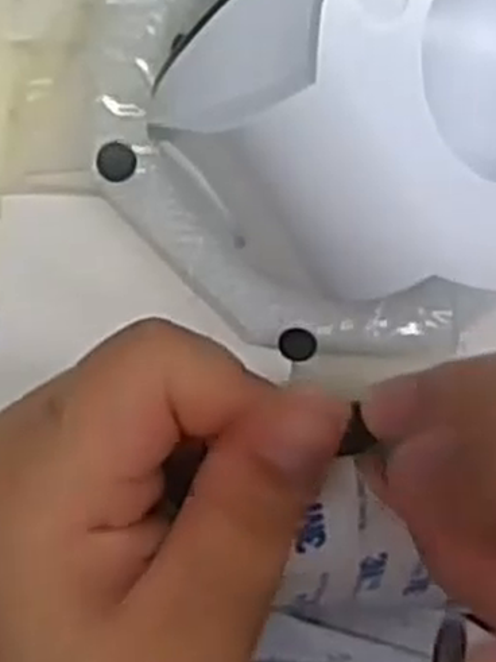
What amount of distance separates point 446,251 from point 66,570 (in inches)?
3.55

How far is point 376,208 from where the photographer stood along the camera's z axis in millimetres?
192

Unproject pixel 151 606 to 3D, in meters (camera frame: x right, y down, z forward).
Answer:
(-0.017, 0.048, 0.182)

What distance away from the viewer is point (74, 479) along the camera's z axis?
0.593 ft

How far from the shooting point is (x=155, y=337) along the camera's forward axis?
18.2 cm

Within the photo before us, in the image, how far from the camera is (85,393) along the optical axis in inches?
7.07

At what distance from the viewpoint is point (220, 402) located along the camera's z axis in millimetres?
179

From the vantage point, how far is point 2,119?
0.308 metres

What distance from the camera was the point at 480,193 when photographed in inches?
7.67

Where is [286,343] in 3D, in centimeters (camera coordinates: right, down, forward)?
(1.0, 0.3, 27.1)

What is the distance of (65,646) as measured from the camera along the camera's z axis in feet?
0.609

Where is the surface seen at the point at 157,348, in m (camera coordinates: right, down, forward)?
(-0.016, 0.003, 0.181)

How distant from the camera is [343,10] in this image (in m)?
0.178
